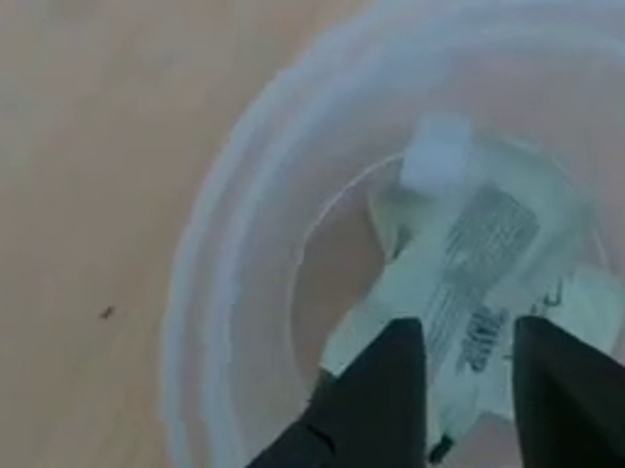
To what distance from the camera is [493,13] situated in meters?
0.152

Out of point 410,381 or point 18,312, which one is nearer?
point 410,381

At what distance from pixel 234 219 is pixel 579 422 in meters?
0.083

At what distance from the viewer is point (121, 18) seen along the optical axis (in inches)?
5.59

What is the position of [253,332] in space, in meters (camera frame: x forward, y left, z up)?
(0.148, 0.010, -0.018)

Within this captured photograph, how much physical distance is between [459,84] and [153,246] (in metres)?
0.065

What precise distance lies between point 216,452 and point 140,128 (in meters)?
0.059

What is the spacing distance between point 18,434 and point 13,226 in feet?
0.116

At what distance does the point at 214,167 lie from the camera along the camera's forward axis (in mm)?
145

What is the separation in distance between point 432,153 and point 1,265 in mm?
77

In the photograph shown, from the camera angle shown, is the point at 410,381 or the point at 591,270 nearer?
the point at 410,381

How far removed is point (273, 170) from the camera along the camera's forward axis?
0.147m

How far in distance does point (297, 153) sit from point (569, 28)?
61 mm

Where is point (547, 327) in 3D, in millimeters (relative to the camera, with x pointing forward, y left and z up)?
(100, -30, -12)

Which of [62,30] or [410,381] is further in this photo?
[62,30]

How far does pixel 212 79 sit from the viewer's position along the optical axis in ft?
0.474

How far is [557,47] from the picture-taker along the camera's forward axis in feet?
0.509

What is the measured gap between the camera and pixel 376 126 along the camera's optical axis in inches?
5.91

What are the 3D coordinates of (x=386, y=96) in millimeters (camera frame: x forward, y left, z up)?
(150, -14, 26)

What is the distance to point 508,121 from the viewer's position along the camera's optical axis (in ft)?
0.504

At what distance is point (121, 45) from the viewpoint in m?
0.142
